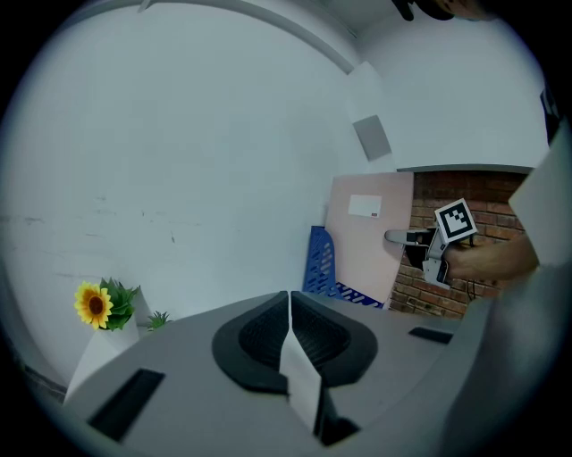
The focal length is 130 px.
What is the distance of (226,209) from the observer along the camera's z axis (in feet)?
1.066

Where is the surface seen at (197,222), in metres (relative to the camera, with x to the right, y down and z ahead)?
(-0.214, -0.010, 0.292)

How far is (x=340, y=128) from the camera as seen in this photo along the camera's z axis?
0.521 meters

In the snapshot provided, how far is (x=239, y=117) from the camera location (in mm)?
307

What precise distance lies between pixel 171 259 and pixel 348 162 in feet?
2.434

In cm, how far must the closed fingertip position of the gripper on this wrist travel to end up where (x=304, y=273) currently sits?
39.1

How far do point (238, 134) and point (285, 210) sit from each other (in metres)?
0.259

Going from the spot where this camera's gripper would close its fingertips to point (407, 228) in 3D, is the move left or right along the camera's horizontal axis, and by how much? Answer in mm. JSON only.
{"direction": "right", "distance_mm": 269}

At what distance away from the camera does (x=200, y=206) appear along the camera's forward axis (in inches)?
11.49

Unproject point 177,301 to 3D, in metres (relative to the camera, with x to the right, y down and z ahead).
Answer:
(-0.287, 0.196, 0.271)

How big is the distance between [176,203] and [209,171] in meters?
0.109

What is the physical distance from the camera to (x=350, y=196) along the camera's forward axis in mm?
354

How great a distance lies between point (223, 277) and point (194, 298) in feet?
0.337

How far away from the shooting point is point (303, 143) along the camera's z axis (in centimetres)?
42.5

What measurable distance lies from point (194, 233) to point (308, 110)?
578 mm

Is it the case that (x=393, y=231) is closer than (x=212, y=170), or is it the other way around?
(x=393, y=231)

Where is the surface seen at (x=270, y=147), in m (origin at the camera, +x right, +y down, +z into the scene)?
(-0.048, -0.236, 0.366)

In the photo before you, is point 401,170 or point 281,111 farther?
point 401,170

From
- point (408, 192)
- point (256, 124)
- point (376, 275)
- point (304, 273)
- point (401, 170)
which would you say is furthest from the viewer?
point (401, 170)

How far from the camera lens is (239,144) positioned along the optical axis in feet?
1.051

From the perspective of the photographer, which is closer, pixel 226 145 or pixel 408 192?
pixel 408 192

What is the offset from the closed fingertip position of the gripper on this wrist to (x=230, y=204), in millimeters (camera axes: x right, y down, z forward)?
(-153, -110, 219)

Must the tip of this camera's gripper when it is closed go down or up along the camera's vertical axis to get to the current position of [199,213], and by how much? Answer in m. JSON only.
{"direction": "up", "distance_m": 0.085}

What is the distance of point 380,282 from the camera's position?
286 mm

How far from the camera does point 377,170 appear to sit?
63.0 centimetres

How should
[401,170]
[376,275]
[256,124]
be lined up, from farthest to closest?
[401,170] → [256,124] → [376,275]

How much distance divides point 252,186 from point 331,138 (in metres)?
0.408
